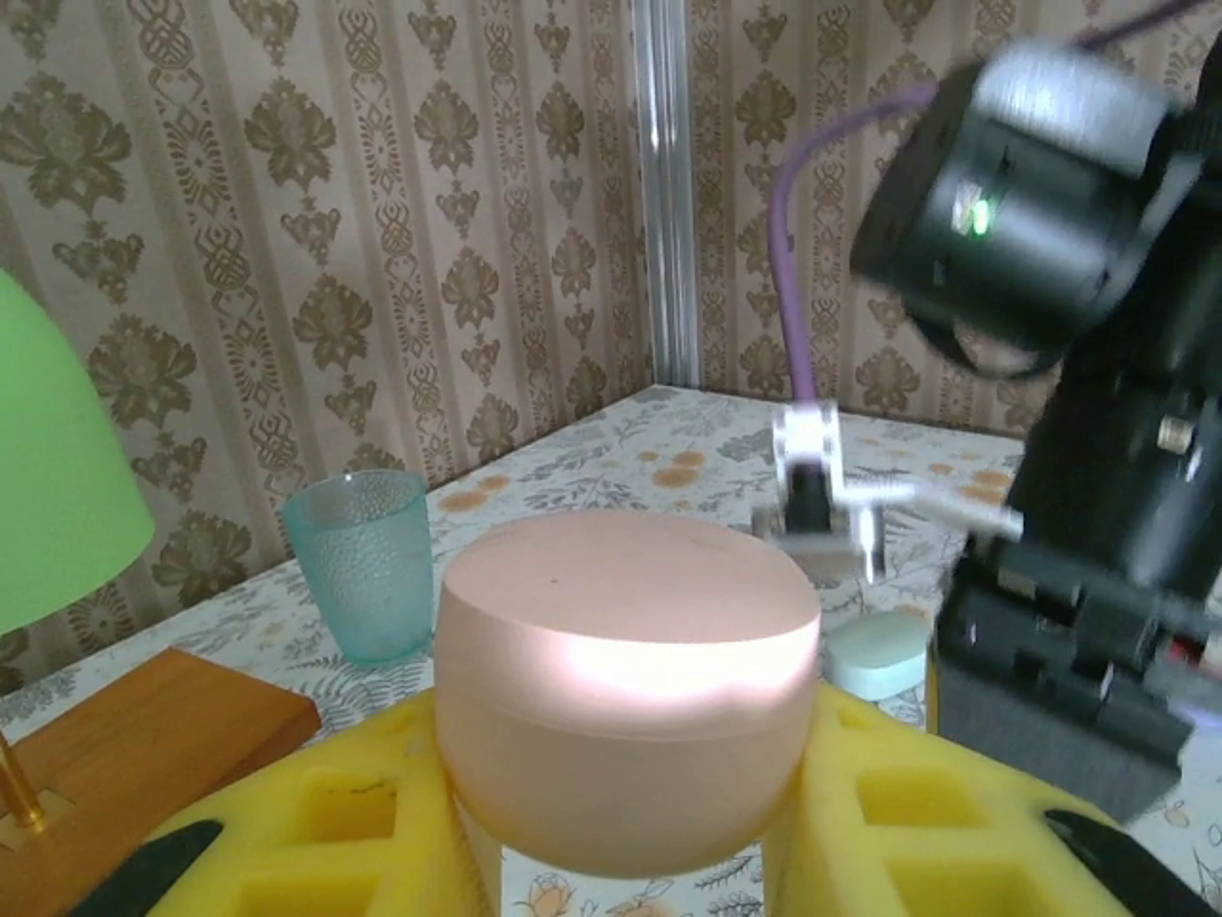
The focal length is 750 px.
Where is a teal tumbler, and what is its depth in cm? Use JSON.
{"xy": [367, 549], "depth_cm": 38.9}
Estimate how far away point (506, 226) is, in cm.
69.4
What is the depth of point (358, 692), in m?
0.411
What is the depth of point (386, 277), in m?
0.604
